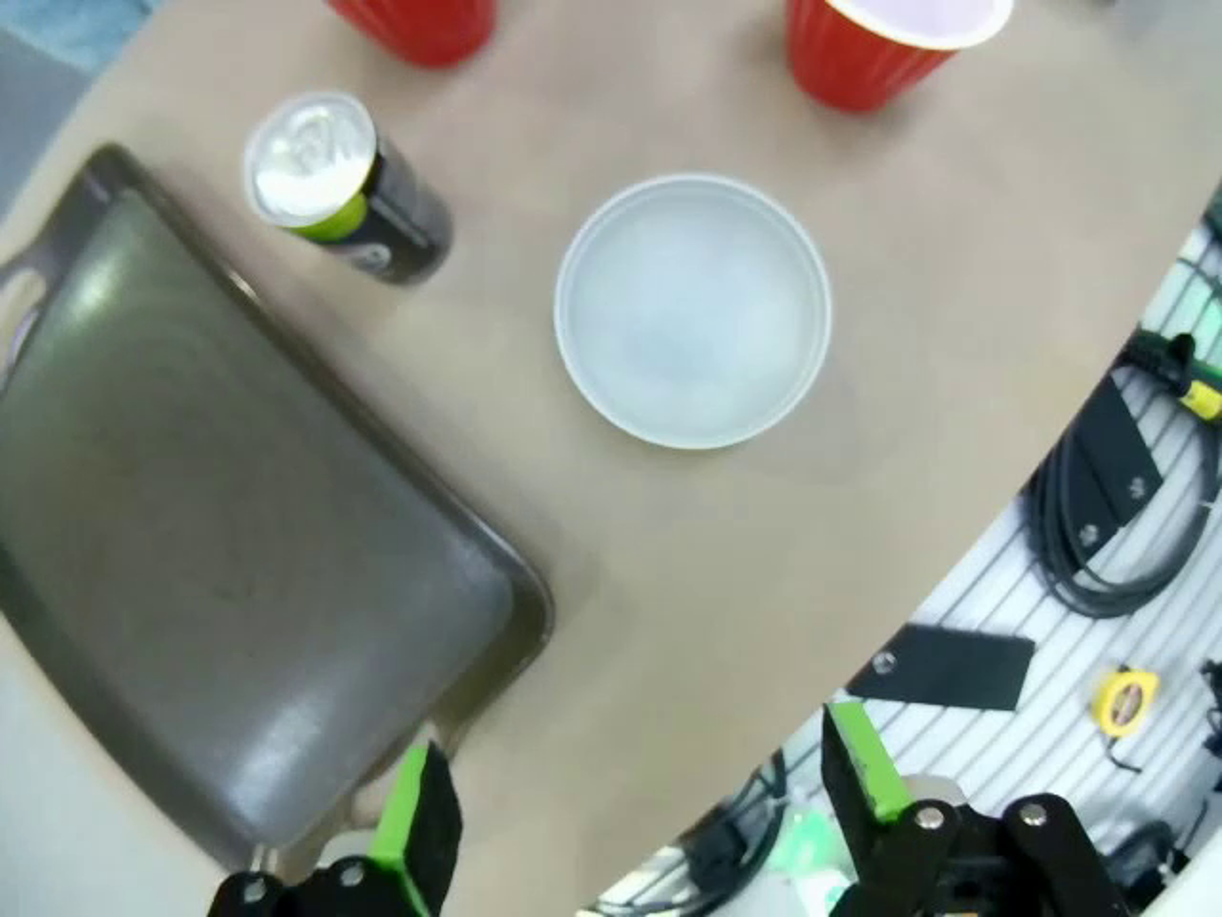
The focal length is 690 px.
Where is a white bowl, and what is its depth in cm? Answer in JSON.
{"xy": [694, 295], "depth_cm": 29.0}
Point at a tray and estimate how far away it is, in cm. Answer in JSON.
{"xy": [252, 591], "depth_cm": 30.4}
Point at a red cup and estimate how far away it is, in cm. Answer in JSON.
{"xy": [430, 33], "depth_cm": 26.5}
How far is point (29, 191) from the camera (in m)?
0.289
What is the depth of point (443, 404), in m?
0.317
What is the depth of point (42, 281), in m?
0.288
